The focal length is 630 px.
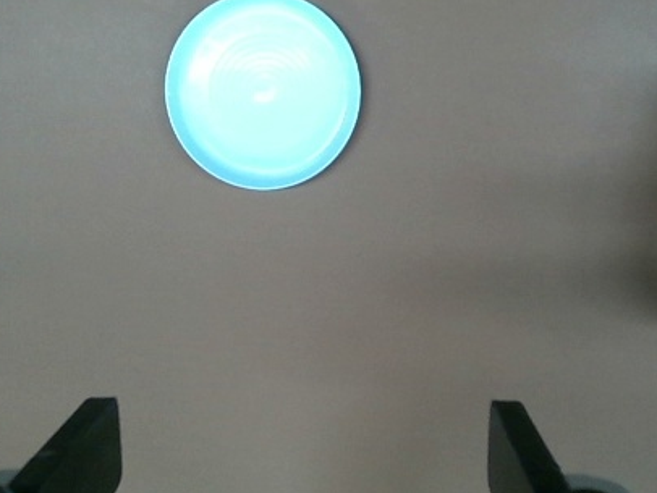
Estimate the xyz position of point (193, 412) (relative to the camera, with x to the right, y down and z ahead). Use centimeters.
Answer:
(-14.2, 17.4, 67.8)

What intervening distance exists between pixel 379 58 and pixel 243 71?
0.129 meters

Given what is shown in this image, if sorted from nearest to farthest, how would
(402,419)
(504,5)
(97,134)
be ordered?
(504,5) < (97,134) < (402,419)

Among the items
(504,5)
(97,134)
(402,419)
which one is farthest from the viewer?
(402,419)

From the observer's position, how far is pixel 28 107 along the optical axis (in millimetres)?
617

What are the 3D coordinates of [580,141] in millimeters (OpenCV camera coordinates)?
(241, -101, 587)

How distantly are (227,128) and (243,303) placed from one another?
0.582ft

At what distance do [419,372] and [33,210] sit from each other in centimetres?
42.7

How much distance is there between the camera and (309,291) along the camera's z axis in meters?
0.639

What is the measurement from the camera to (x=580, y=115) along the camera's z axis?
1.907ft

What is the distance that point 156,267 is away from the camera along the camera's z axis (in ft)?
2.115

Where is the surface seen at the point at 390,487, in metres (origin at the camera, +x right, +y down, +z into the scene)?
(0.066, 0.254, 0.681)

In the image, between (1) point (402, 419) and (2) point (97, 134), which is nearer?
(2) point (97, 134)

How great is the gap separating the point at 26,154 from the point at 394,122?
368 mm

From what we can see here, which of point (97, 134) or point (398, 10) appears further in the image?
point (97, 134)

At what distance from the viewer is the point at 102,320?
661 mm

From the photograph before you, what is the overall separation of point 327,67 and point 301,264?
19.5 cm

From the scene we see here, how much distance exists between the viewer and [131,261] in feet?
2.115

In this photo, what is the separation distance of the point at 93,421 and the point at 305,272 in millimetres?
495

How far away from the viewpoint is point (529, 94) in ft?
1.903

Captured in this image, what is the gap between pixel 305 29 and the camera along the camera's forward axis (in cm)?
56.9

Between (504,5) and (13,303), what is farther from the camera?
(13,303)

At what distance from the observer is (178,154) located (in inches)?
24.29
